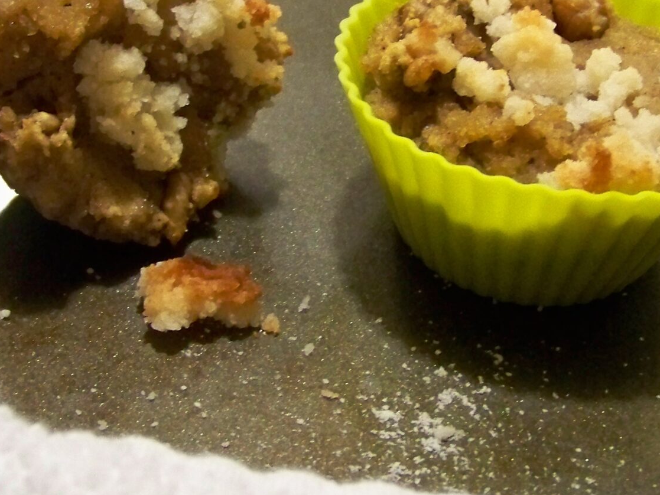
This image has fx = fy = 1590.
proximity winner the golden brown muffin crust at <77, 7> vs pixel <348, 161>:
The golden brown muffin crust at <77, 7>
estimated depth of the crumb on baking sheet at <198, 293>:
10.3 in
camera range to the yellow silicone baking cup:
9.8 in
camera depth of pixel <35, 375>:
10.2 in
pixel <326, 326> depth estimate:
10.6 in
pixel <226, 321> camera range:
10.5 in
